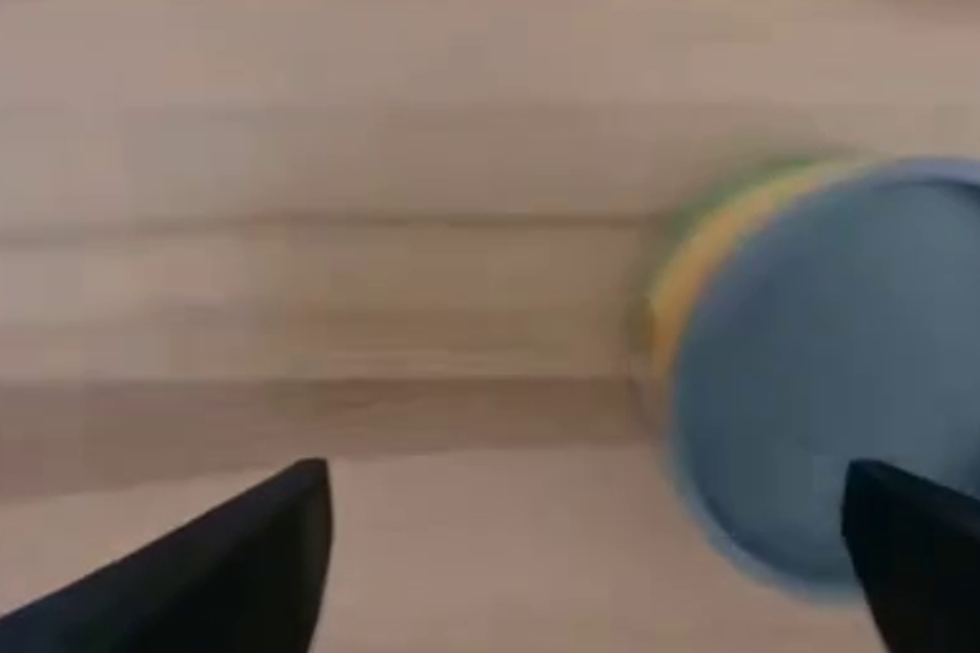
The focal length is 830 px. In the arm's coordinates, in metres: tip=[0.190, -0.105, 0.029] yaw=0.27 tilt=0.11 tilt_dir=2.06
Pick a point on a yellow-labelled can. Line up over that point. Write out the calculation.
Yellow-labelled can: pixel (890, 365)
Spot straight below the gripper: (585, 397)
Gap right in the picture ≈ 0.050 m
Gap up in the picture ≈ 0.009 m
Picture right, in the arm's axes = (cos(yaw), sin(yaw)) = (cos(0.27), sin(0.27)) = (0.964, 0.267)
Picture up, in the arm's axes = (-sin(yaw), cos(yaw)) = (-0.267, 0.964)
Move = gap right * picture right + gap up * picture up = 0.050 * (0.964, 0.267) + 0.009 * (-0.267, 0.964) = (0.046, 0.022) m
Goal = tip + move = (0.190, -0.105) + (0.046, 0.022) = (0.236, -0.083) m
Length of the move = sqrt(0.046^2 + 0.022^2) = 0.051 m
Already lined up (within 0.02 m)? 0.051 >= 0.02, so no
